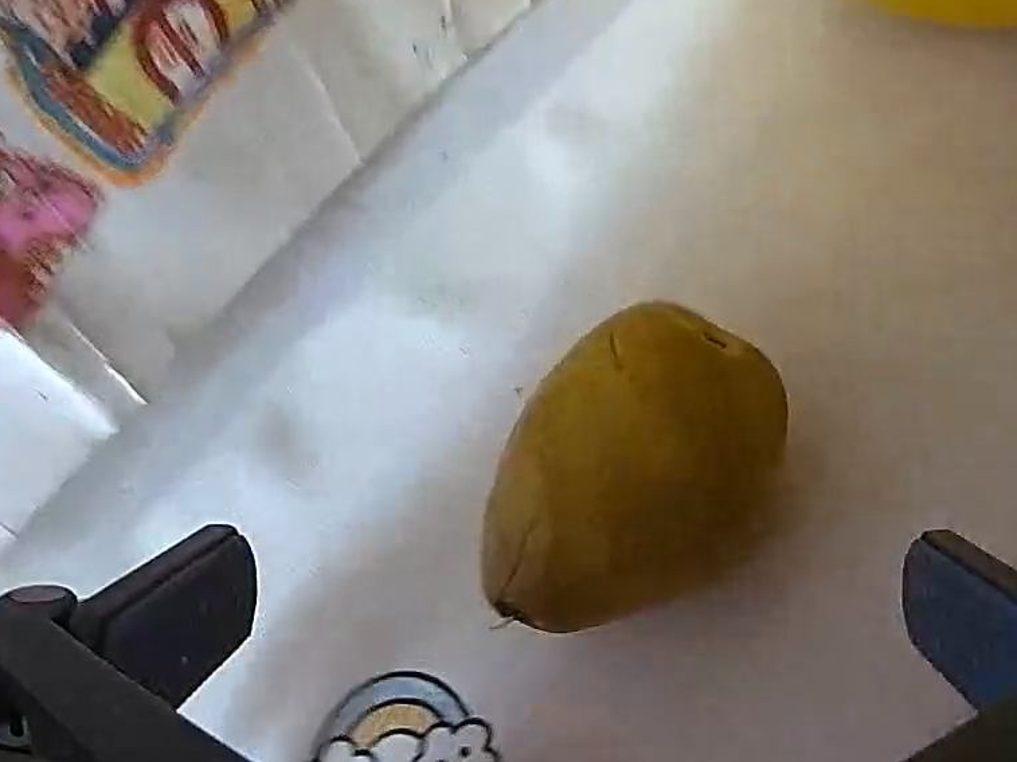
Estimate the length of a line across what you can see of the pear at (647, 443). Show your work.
True size ≈ 6.6 cm
Endpoints: (595, 629), (685, 308)
Size in the image = sqrt((685 - 595)^2 + (629 - 308)^2) = 333 px
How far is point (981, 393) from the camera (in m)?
0.21
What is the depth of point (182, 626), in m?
0.11
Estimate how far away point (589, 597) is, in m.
0.19
